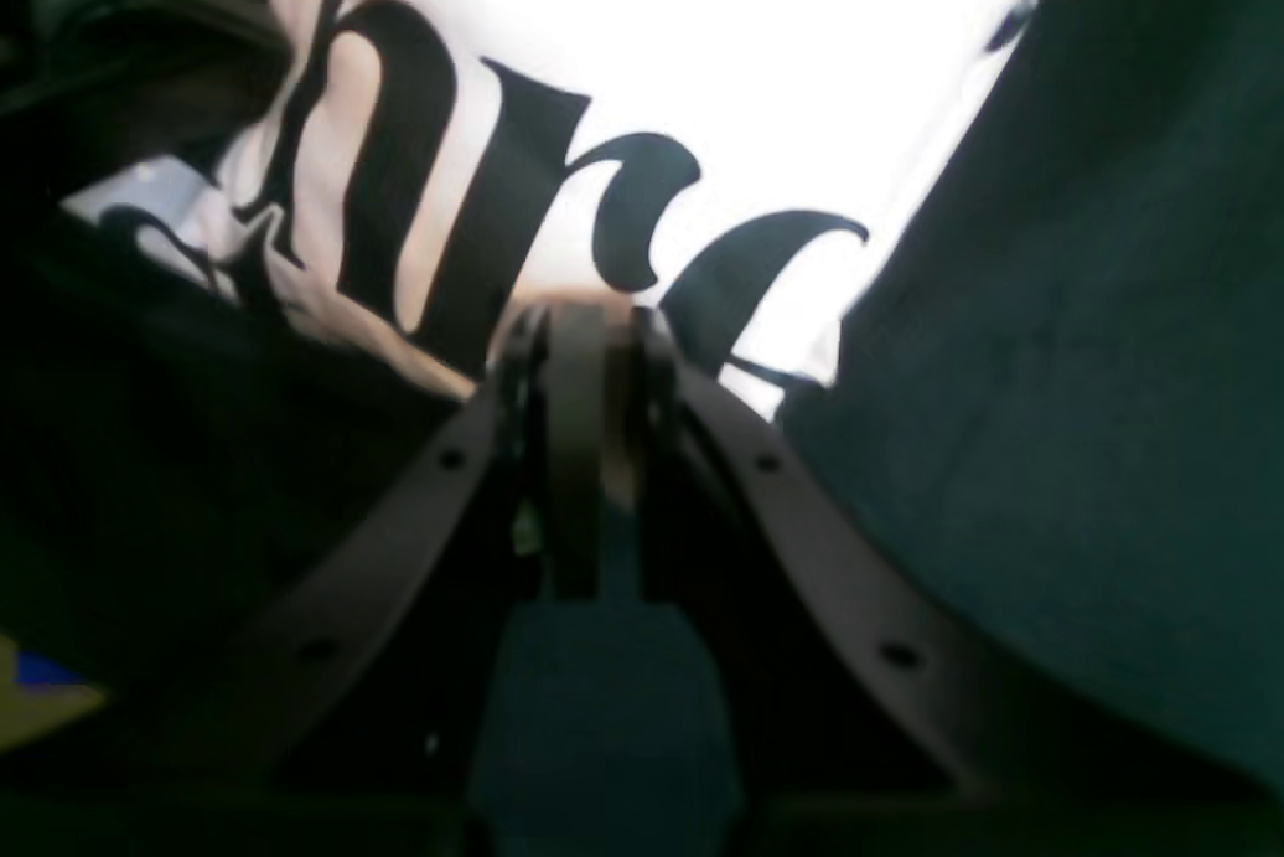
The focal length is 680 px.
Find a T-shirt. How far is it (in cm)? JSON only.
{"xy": [630, 133], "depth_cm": 14.3}
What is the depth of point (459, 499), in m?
0.076
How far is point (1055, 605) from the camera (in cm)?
15.4
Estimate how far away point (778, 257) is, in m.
0.145
